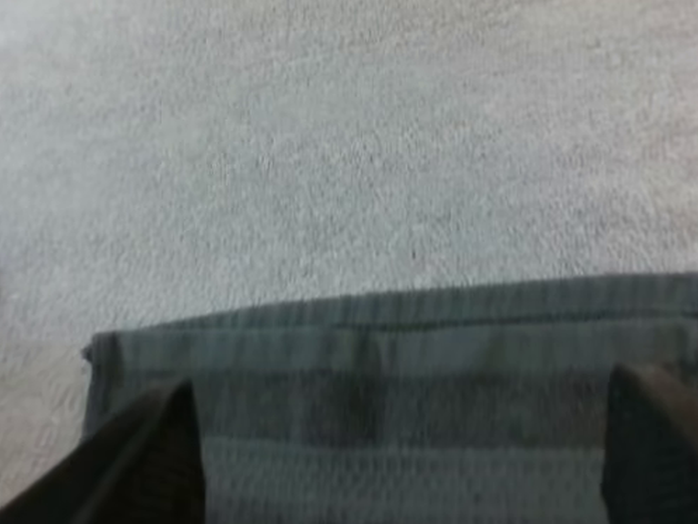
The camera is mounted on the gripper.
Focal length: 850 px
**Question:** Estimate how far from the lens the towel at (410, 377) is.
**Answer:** 13.3 inches.

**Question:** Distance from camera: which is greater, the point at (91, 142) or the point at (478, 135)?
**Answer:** The point at (91, 142).

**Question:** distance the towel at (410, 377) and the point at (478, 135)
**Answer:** 4.2 inches.

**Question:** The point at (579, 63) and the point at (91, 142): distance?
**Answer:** 11.0 inches.

